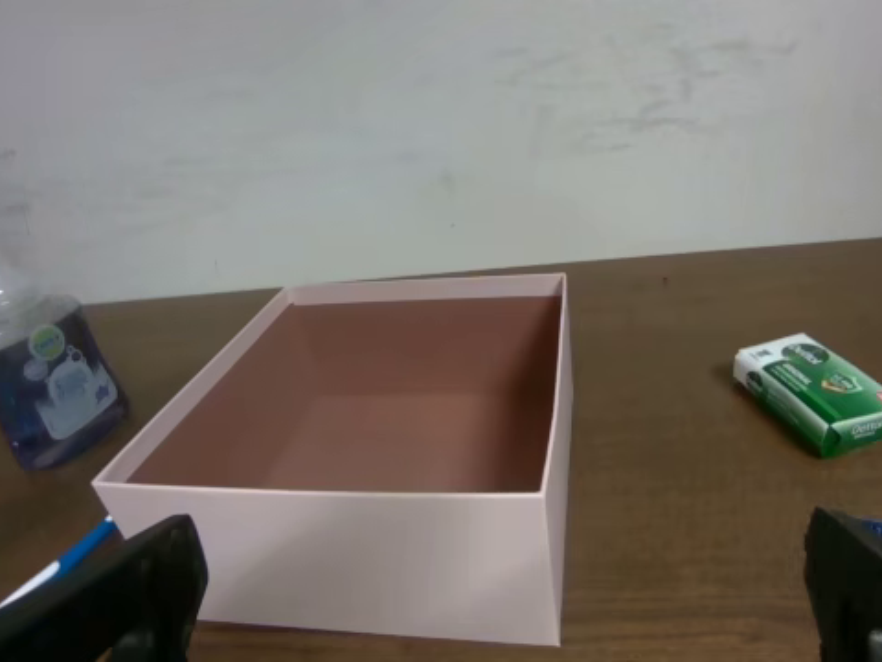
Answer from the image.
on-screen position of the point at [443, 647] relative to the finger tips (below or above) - below
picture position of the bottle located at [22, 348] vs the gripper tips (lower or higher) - higher
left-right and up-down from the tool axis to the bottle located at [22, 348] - 0.311 m left, then 0.103 m down
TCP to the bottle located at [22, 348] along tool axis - 0.277 m
